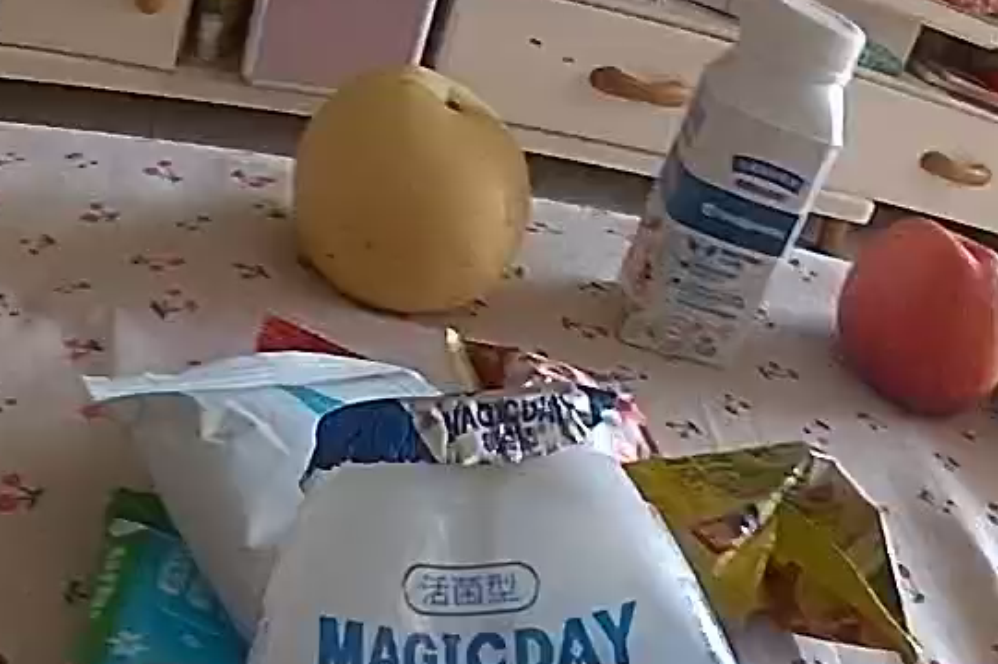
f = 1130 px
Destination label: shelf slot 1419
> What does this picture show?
It shows fruit, a white bottle and several packaged items on a table covered with a patterned cloth.
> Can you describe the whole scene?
A table with a light patterned cloth holds two pieces of fruit, a white bottle with a blue band, and a group of colourful packages. A white package with blue lettering is at the front. Behind the table are pale drawers with wooden handles.
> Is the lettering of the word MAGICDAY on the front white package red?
No, that lettering is blue.
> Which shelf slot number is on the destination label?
The destination label says shelf slot 1419.
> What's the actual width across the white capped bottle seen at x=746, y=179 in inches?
about 2.1 inches
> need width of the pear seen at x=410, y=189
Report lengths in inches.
about 3.1 inches
